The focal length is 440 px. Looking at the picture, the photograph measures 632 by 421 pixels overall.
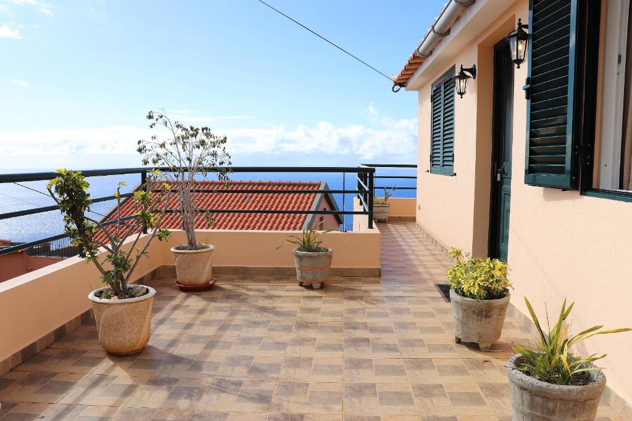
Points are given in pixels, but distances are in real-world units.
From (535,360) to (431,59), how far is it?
196 inches

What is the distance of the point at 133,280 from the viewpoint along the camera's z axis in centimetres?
455

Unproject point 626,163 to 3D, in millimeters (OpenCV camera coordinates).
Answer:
(1655, -253, 2352)

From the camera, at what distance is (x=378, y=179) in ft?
31.7

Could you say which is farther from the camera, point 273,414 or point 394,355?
point 394,355

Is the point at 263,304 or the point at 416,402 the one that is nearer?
the point at 416,402

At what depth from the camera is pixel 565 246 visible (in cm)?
280

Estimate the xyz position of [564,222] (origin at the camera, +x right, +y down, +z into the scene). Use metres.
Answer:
(1.58, 0.08, 2.81)

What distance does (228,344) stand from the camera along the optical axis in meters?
3.13

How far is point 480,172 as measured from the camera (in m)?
4.97

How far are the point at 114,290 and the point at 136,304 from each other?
0.22 m

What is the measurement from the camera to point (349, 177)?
6.31 metres

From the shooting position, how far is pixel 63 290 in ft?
11.0

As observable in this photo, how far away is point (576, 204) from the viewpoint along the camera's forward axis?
2652mm

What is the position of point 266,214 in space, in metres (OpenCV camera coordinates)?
(-1.36, 0.12, 12.10)

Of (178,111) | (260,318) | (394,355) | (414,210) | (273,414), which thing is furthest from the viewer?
(414,210)

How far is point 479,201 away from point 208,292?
10.3 feet

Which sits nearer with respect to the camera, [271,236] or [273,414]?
[273,414]

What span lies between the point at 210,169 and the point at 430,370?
322 centimetres

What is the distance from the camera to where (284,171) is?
5.04 meters

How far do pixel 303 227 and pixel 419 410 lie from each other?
8.98 meters

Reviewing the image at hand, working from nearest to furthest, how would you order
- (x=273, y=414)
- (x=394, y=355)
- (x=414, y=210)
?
(x=273, y=414) → (x=394, y=355) → (x=414, y=210)

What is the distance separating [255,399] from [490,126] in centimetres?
394
